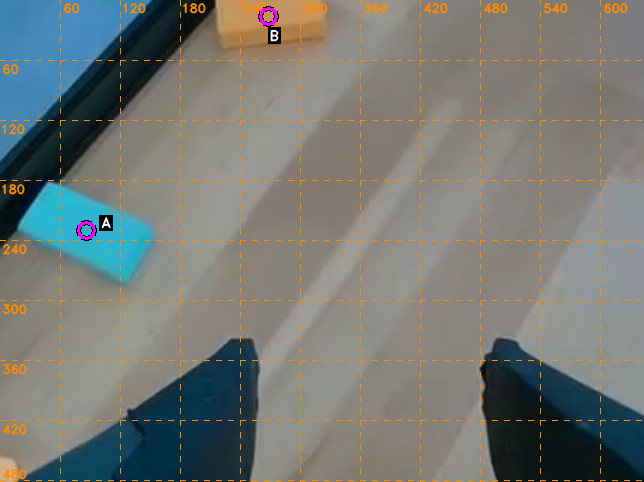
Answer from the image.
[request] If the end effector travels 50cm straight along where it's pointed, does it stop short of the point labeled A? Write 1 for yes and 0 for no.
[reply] 0
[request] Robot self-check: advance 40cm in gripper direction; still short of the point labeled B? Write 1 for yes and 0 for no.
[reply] 0
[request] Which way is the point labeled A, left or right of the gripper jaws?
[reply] left
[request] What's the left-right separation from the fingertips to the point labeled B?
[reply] left by 3.6cm
